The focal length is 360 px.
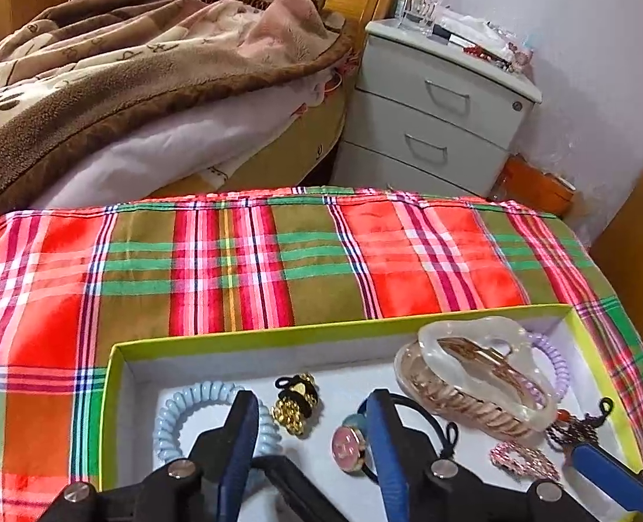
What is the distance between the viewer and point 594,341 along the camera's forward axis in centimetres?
23.4

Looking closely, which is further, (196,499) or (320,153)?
(320,153)

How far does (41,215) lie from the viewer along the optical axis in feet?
0.642

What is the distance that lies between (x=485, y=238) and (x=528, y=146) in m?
0.879

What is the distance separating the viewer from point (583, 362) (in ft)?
0.630

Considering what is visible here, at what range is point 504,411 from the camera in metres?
0.144

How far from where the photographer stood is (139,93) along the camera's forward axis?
1.200 ft

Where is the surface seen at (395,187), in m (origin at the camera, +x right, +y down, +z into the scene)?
(0.184, -0.188, 0.878)

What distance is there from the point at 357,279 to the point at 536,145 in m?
1.027

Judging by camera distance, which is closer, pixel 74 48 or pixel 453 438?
pixel 453 438

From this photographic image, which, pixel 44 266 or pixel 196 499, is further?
pixel 44 266

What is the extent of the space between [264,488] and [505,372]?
0.433ft

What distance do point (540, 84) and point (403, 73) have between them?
63.5cm

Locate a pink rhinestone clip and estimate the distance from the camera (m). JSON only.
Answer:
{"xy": [520, 458], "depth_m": 0.152}

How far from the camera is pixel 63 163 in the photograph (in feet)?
0.942

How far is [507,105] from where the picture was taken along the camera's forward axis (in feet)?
2.164

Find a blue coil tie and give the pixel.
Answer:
(176,420)

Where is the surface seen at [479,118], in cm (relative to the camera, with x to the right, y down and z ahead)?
(34.8, -32.5, 70.2)

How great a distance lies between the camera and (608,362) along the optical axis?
0.222 metres
